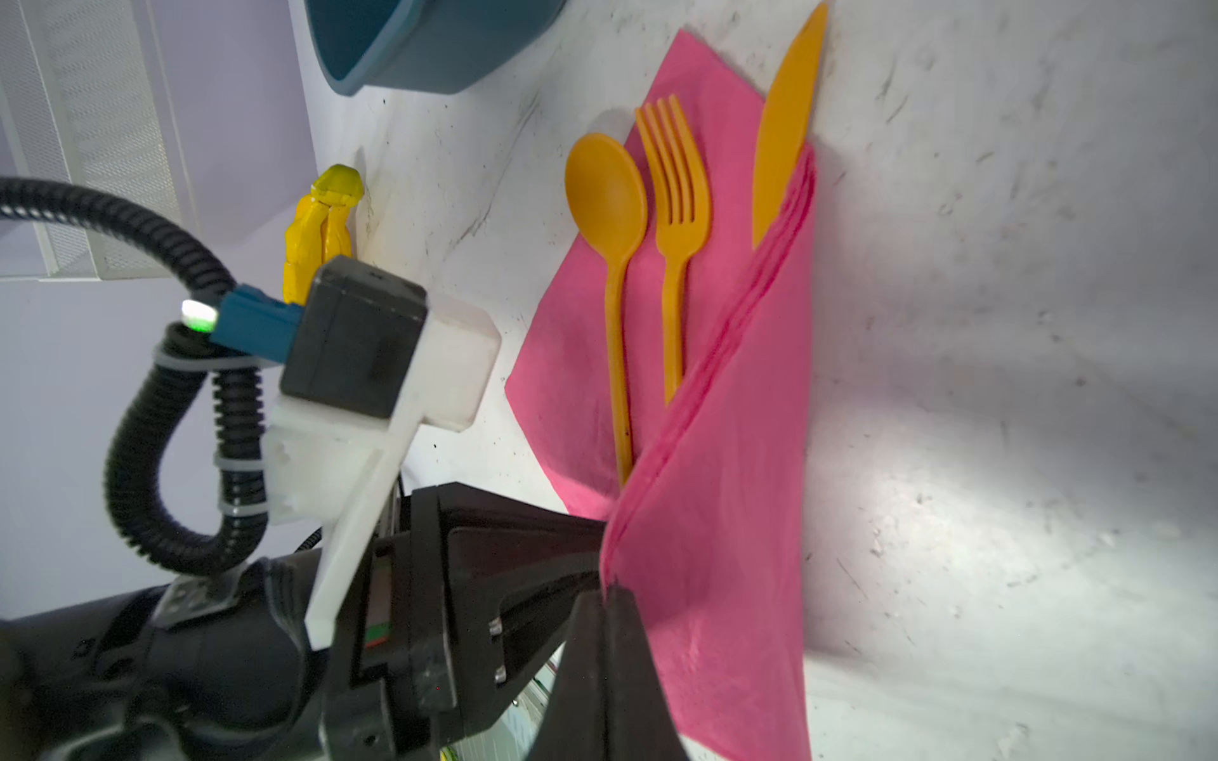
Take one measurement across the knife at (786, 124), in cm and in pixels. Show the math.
Real size ≈ 1.3 cm
Opposite edges: (761, 119), (807, 129)
Apparent size = √((807 − 761)² + (129 − 119)²) = 47 px
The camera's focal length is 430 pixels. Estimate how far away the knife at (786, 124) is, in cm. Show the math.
Distance = focal length × real size / apparent size = 430 × 1.3 / 47 = 11.9 cm
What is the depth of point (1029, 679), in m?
0.108
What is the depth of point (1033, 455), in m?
0.100
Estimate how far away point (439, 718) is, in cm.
12.6
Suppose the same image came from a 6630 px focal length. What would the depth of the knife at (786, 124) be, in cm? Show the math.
Distance = focal length × real size / apparent size = 6630 × 1.3 / 47 = 183.4 cm
